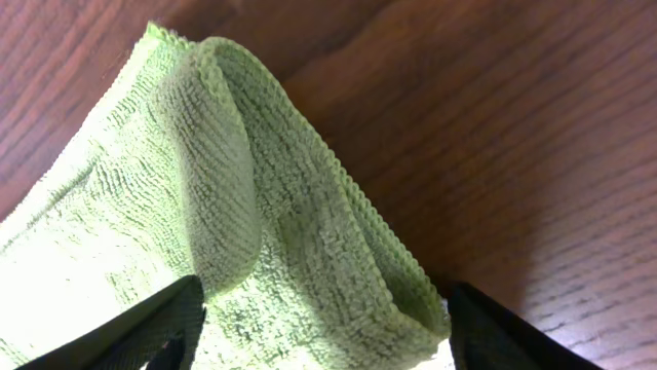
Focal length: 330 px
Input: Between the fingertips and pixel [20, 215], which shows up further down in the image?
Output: The fingertips
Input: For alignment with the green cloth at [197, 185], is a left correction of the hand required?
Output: Yep
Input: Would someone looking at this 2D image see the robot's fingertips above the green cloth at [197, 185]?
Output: Nope
